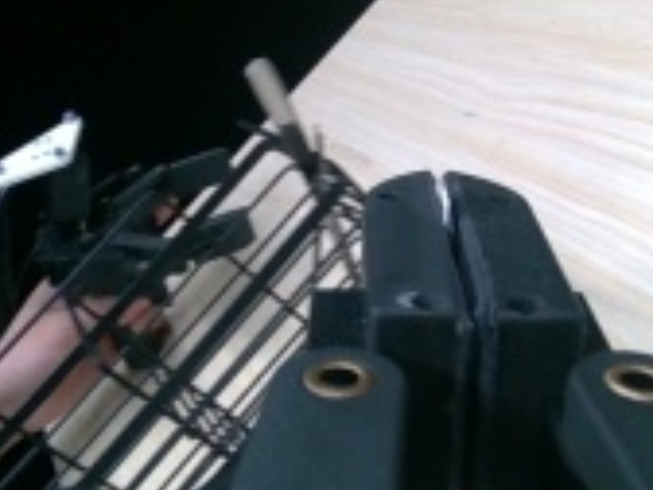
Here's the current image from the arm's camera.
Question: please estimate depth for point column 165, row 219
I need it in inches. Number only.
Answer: 22.0

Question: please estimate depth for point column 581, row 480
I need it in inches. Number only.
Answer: 2.8

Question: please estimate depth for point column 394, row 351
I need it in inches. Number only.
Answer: 3.1

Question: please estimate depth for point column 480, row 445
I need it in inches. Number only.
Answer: 3.2

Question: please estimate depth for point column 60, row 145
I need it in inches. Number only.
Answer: 19.3

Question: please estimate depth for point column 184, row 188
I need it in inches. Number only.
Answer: 22.2

